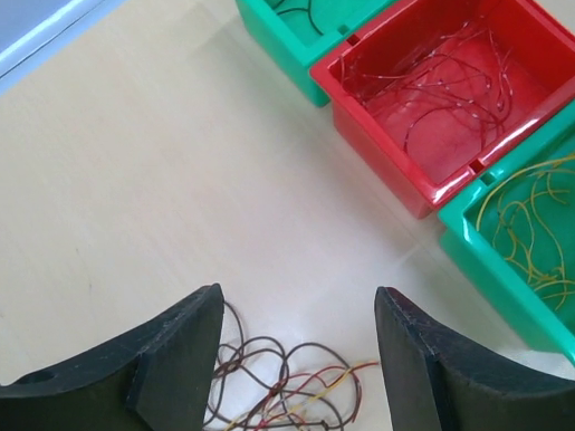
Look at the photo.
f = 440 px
Measured sideways from the fingers, the position of the red bin located at (373, 134) is 0.041 m to the right.
